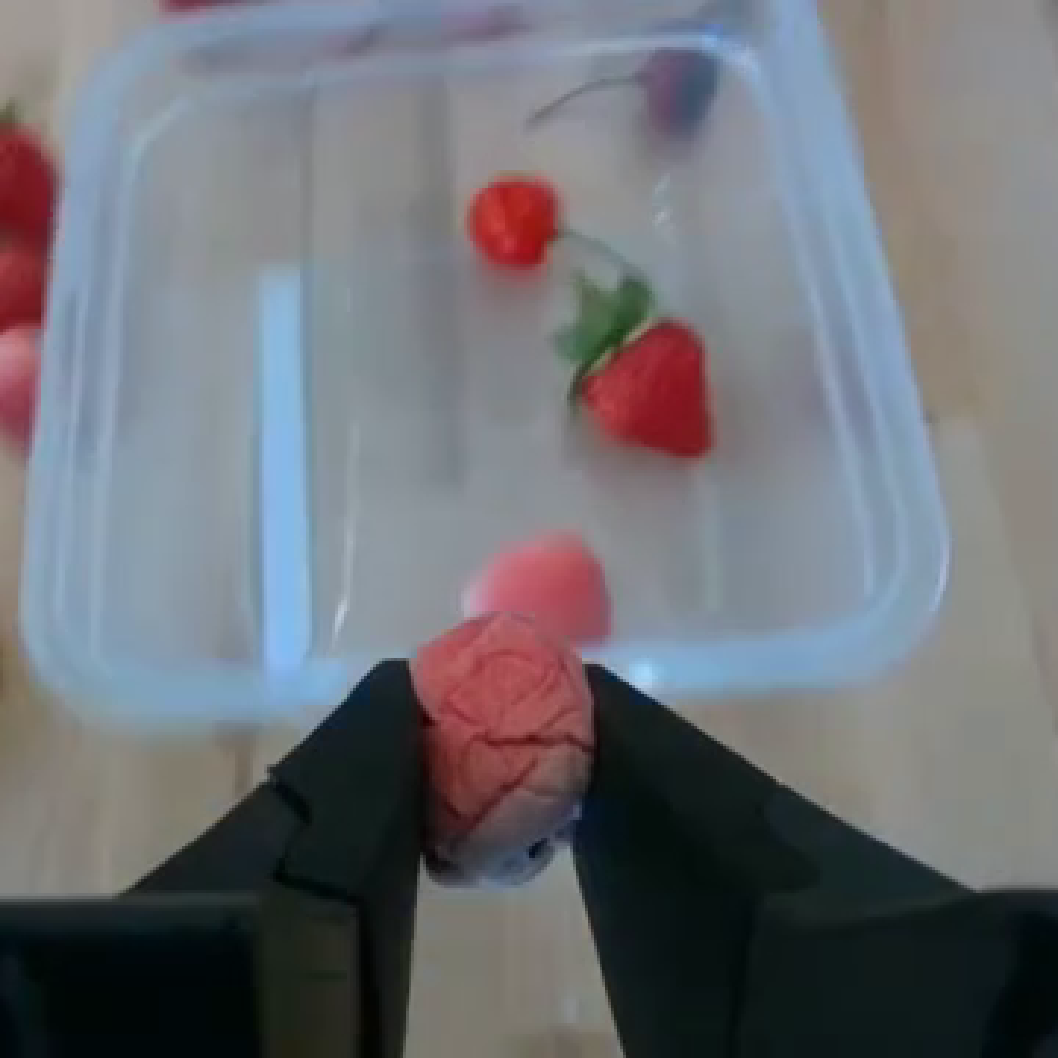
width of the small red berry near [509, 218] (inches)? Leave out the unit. 1.0
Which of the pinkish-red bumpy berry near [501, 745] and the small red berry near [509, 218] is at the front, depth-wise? pinkish-red bumpy berry
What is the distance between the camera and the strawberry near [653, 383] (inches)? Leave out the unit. 8.9
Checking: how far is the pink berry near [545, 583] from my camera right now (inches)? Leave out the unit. 8.3
